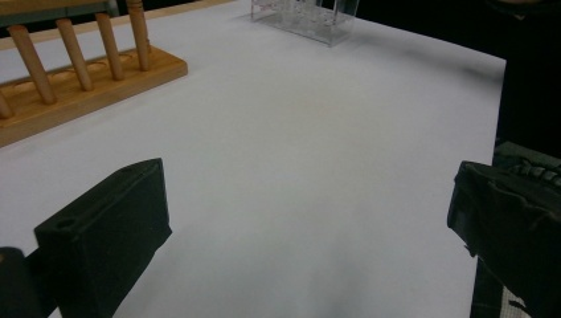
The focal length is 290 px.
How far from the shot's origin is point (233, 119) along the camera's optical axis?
0.269m

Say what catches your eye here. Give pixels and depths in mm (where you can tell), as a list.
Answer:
- wooden rack (66, 73): 269 mm
- clear rack (301, 16)

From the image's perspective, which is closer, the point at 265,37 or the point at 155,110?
the point at 155,110

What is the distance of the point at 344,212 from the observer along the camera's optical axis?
0.198 metres

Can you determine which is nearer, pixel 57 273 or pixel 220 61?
pixel 57 273

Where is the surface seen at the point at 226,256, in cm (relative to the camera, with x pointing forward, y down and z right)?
(16.5, 5.6, -3.0)

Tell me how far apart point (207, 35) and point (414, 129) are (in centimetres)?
32.1

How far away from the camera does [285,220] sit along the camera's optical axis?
0.189 metres

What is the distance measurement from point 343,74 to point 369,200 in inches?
8.47

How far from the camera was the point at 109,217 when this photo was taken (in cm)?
6.5

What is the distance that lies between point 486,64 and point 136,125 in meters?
0.516

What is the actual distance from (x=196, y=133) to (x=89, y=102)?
9.8 cm

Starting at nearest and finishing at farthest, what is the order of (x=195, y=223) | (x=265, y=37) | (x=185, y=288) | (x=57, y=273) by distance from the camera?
(x=57, y=273), (x=185, y=288), (x=195, y=223), (x=265, y=37)

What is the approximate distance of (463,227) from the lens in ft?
0.267

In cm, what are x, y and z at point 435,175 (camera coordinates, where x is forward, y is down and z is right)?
(23.7, 1.4, 13.0)

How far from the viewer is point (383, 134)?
0.908ft

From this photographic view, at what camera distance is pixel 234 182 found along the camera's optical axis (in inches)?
8.28

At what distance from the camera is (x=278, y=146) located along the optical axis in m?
0.247
